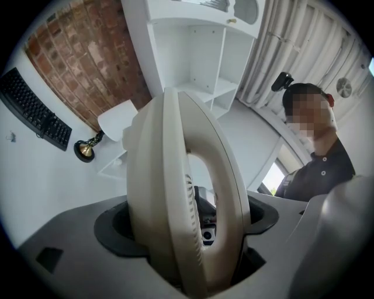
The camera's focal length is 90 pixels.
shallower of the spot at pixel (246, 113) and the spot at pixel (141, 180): The spot at pixel (141, 180)
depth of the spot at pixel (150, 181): 6.5 cm
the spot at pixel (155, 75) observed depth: 26.4 cm
